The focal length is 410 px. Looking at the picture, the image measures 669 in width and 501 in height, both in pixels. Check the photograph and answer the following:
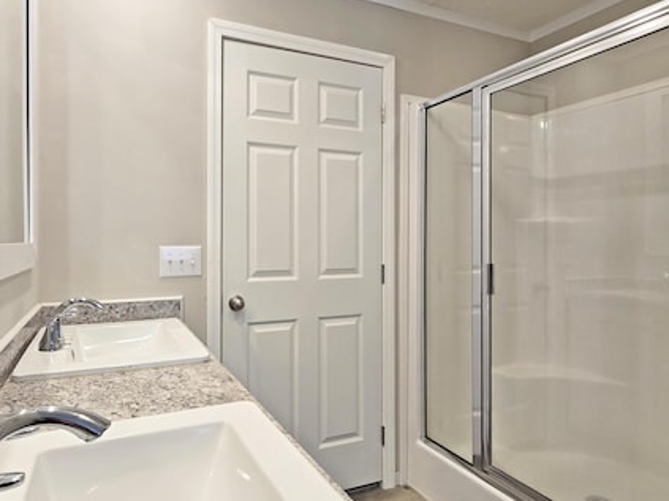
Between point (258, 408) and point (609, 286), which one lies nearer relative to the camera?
point (258, 408)

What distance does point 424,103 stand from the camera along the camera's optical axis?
2107mm

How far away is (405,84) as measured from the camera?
2107 mm

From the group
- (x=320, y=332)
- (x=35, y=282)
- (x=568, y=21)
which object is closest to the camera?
(x=35, y=282)

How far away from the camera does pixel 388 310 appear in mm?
2053

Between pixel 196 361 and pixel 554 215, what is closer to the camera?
pixel 196 361

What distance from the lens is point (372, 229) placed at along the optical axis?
2008 mm

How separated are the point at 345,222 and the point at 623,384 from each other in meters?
1.37

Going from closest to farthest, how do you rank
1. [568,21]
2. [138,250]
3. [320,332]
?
[138,250] < [320,332] < [568,21]

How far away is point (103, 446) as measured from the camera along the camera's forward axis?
605 mm

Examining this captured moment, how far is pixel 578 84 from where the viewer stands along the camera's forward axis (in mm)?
1923

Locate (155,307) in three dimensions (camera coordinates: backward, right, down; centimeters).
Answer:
(-151, -71, 22)

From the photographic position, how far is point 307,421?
6.09ft

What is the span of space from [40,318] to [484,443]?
1856 mm

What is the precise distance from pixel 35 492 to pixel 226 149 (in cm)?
137

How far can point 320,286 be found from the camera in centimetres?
188

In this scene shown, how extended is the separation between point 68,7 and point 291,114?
37.3 inches

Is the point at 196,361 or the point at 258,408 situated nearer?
the point at 258,408

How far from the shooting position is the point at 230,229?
5.48 feet

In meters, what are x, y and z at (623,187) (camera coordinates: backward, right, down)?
(-1.95, 1.21, -0.27)

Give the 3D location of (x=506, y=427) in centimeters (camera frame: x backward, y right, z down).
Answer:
(-201, 76, 81)

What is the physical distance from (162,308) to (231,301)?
0.93 feet

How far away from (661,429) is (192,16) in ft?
8.19
